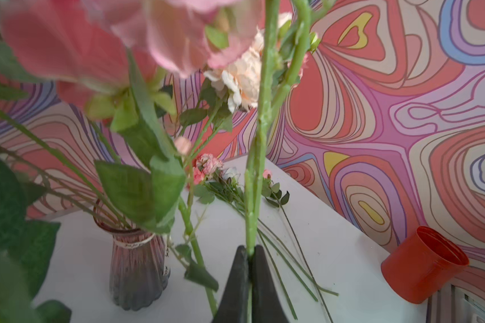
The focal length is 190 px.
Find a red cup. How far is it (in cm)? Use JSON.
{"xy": [428, 260], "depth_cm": 43.6}
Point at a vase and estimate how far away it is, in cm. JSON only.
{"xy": [139, 272], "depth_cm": 30.7}
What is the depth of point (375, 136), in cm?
61.8
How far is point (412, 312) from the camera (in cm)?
46.2
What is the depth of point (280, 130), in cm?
89.1
